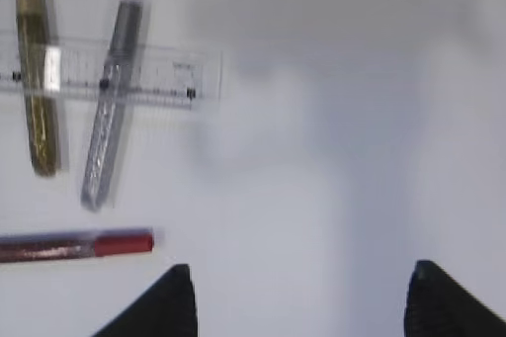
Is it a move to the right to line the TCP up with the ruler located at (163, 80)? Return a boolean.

false

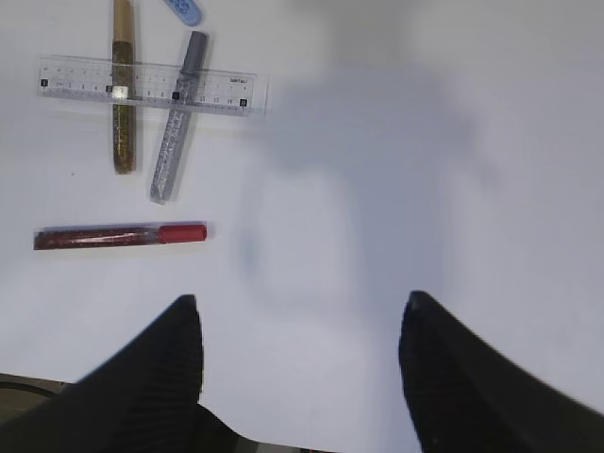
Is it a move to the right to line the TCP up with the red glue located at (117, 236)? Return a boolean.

false

